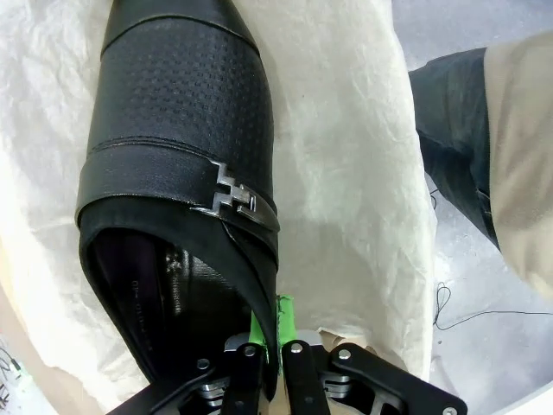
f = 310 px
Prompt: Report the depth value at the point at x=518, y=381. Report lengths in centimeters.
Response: 132.2 centimeters

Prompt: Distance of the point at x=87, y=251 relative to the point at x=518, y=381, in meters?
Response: 2.226 meters

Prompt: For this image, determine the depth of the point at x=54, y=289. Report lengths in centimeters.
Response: 15.1 centimeters

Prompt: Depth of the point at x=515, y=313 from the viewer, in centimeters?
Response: 121.5 centimeters

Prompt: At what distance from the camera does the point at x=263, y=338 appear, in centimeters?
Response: 10.9 centimeters

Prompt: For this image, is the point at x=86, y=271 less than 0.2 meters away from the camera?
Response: yep

